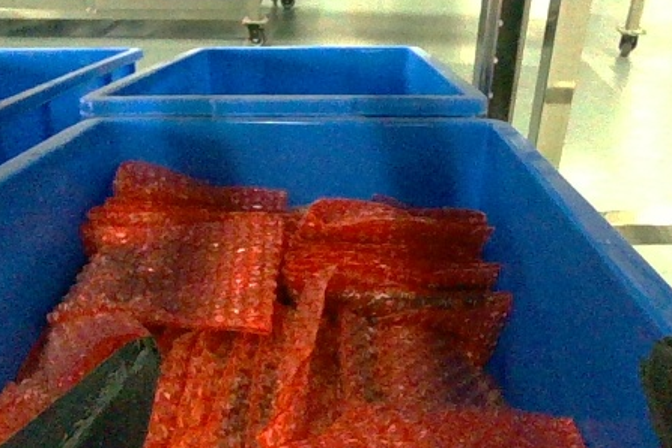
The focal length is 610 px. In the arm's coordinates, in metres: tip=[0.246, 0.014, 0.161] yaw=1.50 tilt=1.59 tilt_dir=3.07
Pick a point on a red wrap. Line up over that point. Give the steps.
Red wrap: pixel (241, 280)
Where the gripper would land: below the picture
Error right in the picture ≈ -0.076 m
Error up in the picture ≈ 0.235 m
Picture right, in the arm's axes = (cos(yaw), sin(yaw)) = (cos(1.50), sin(1.50)) = (0.071, 0.997)
Picture up, in the arm's axes = (-sin(yaw), cos(yaw)) = (-0.997, 0.071)
Move = error right × picture right + error up × picture up = -0.076 × (0.071, 0.997) + 0.235 × (-0.997, 0.071) = (-0.240, -0.059) m
Target = tip + move = (0.246, 0.014) + (-0.240, -0.059) = (0.006, -0.045) m
Length of the move = √((-0.240)² + (-0.059)²) = 0.247 m
Lined up to begin with (within 0.02 m)? 0.247 ≥ 0.02, so no
